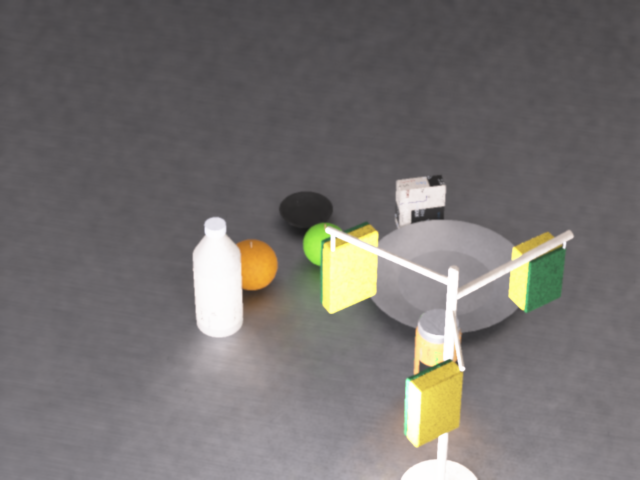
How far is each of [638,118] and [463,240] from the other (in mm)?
447

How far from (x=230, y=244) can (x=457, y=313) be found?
0.369m

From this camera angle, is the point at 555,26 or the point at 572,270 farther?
the point at 555,26

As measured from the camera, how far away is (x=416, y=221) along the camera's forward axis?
3.052 m

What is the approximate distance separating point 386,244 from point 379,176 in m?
0.185

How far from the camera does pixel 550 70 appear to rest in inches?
132.82

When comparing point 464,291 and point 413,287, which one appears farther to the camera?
point 413,287

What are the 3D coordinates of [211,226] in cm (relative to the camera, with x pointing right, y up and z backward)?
(-15.5, 1.9, -278.0)

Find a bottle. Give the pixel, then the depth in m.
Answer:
[217,281], 2.811 m

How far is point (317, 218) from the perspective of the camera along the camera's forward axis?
10.100 feet

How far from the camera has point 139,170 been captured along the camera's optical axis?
10.410ft

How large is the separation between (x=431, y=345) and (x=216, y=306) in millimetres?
342

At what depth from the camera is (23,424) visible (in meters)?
2.756

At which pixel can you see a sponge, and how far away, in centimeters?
(433, 402), 235.2 centimeters

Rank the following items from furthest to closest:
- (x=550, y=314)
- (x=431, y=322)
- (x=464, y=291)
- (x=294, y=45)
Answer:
1. (x=294, y=45)
2. (x=550, y=314)
3. (x=431, y=322)
4. (x=464, y=291)

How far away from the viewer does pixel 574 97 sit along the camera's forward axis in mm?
3317

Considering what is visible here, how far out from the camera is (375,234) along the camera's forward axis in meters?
2.478

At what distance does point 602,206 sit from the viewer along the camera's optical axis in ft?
10.191

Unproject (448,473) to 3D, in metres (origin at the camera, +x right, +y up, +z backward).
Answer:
(0.176, -0.320, -2.669)
